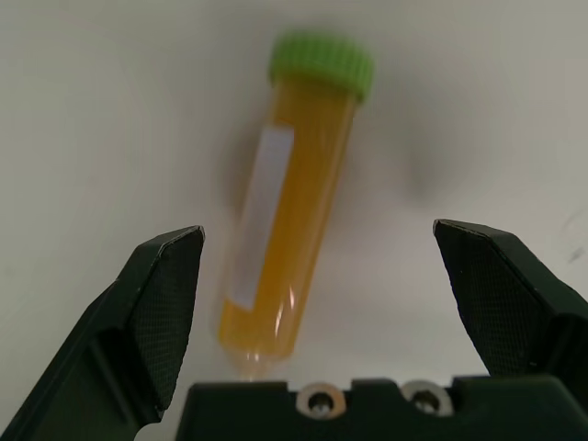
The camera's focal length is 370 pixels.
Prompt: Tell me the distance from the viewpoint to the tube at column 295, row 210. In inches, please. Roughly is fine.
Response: 5 inches

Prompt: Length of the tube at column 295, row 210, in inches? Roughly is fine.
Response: 4 inches

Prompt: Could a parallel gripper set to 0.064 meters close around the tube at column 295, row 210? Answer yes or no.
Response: yes

